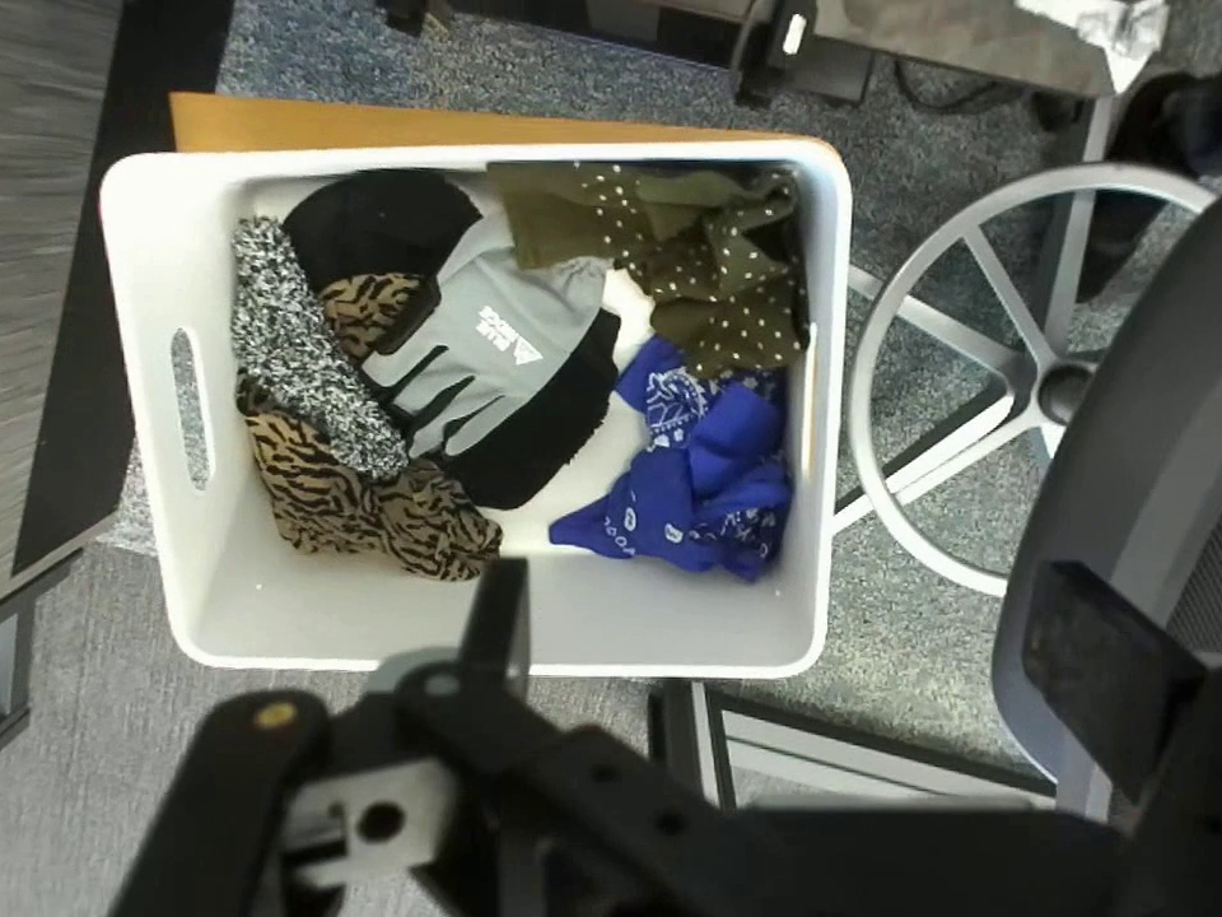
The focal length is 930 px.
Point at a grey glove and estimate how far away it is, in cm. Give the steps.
Location: (485, 348)
Endpoints: (437, 303), (543, 386)
Apparent size = √((543 - 437)² + (386 - 303)²) = 135 px
Physical size ≈ 8.8 cm
Depth = focal length × physical size / apparent size = 930 × 8.8 / 135 = 60.6 cm
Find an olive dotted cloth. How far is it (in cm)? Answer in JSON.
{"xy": [689, 227], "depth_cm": 56.1}
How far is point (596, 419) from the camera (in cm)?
64.2
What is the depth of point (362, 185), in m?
0.584
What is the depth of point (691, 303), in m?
0.585
